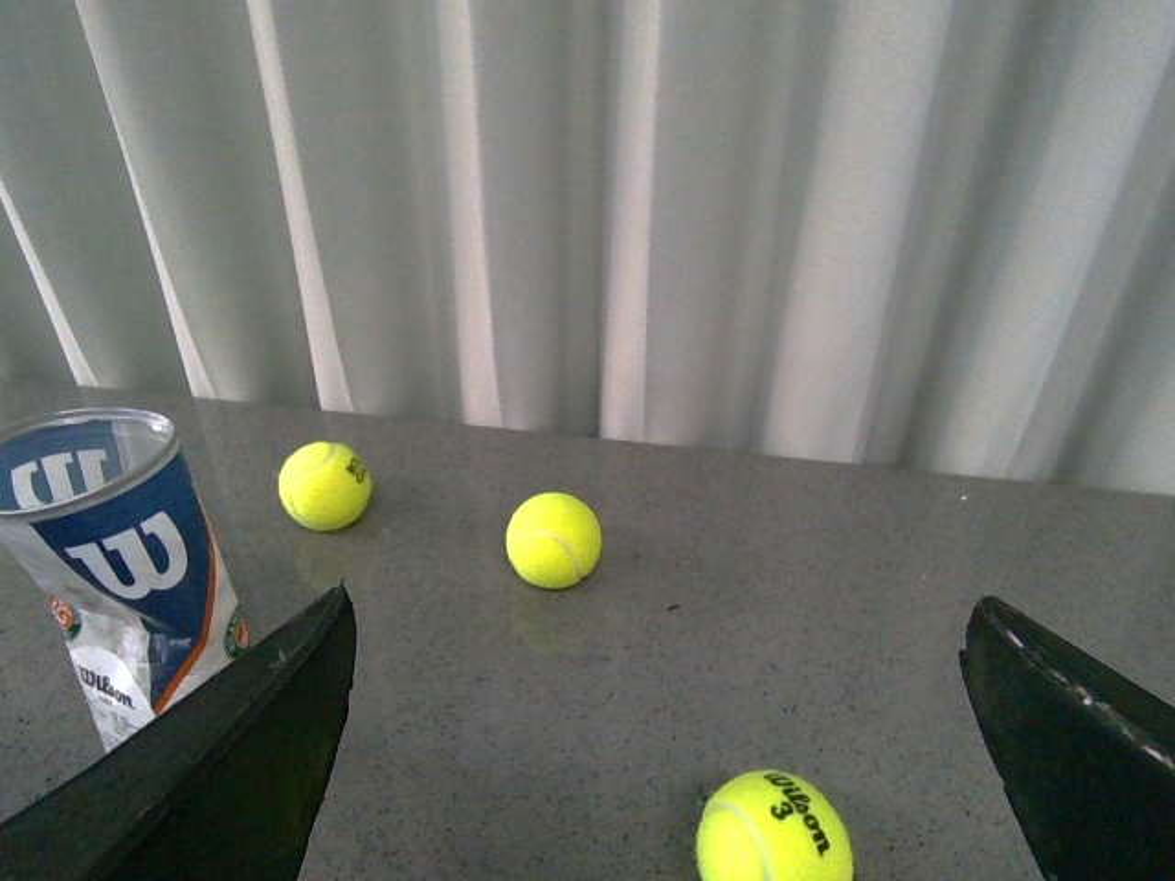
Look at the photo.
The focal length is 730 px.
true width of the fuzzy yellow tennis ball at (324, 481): 7 centimetres
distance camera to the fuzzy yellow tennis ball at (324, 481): 55 centimetres
